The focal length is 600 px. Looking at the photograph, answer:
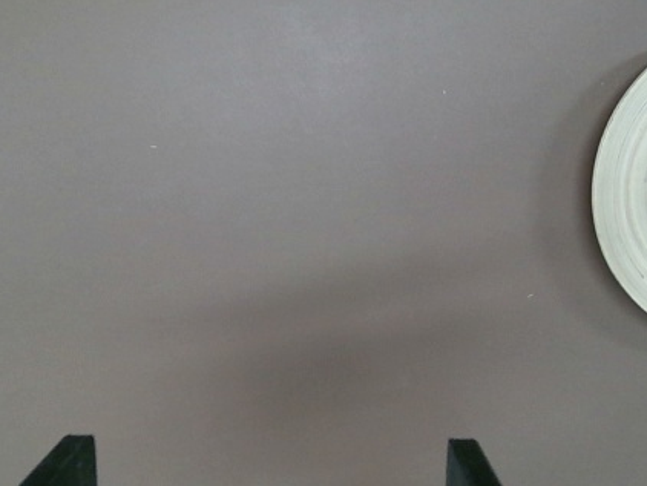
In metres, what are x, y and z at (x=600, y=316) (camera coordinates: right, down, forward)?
(0.270, 0.072, 0.585)

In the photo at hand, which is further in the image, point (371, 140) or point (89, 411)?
point (89, 411)

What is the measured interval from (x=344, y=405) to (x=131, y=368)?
0.219m

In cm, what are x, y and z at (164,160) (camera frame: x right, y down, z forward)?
(-15.3, -8.0, 56.7)

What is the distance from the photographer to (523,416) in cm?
60.2

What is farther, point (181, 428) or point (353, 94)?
point (181, 428)

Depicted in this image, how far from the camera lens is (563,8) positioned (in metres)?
0.539

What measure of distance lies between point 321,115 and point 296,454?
0.342 m

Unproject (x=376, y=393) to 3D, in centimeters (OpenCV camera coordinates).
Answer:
(5.3, 15.0, 60.0)

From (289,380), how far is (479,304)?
20.3 cm

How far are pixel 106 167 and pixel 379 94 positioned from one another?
0.272 metres

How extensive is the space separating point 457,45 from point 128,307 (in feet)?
1.334

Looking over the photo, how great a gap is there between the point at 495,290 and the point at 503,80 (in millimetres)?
200

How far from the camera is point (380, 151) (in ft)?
1.840

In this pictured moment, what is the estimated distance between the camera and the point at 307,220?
0.572 m

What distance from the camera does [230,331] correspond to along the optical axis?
593mm

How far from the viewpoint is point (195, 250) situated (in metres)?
0.580

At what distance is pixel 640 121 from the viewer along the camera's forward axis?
0.537m

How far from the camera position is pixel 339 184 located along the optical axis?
566 mm

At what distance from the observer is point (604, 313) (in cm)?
58.5
